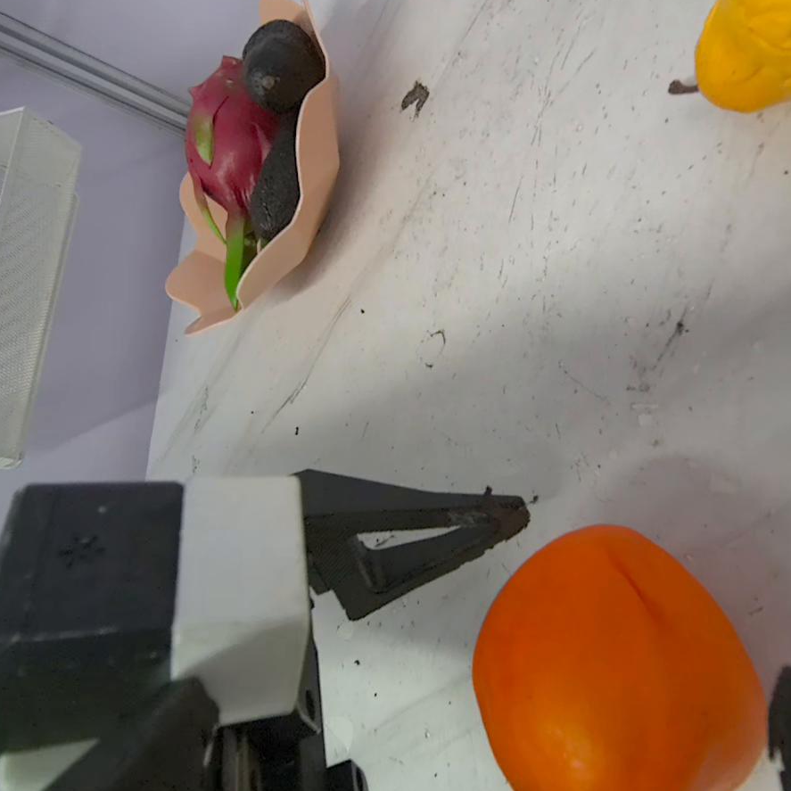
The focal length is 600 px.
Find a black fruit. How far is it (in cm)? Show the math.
Position in the image: (283, 58)
Endpoints: (251, 94), (309, 36)
Span in pixels = √((309 - 251)² + (94 - 36)²) = 82 px
Physical span ≈ 5.6 cm
Distance from the camera = focal length × physical span / span in pixels = 600 × 5.6 / 82 = 41.0 cm
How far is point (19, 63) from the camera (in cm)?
72.6
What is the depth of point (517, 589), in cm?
15.9
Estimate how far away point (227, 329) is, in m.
0.589
